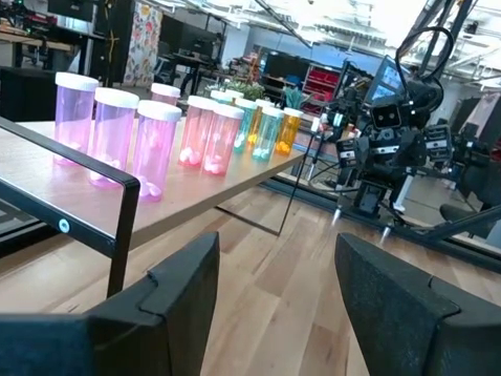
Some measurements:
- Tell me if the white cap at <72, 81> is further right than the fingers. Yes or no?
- no
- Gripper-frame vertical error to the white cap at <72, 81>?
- 0.046 m up
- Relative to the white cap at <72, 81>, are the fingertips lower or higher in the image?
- lower
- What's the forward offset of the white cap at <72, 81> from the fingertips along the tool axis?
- 0.143 m
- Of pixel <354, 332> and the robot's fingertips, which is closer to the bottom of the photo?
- pixel <354, 332>
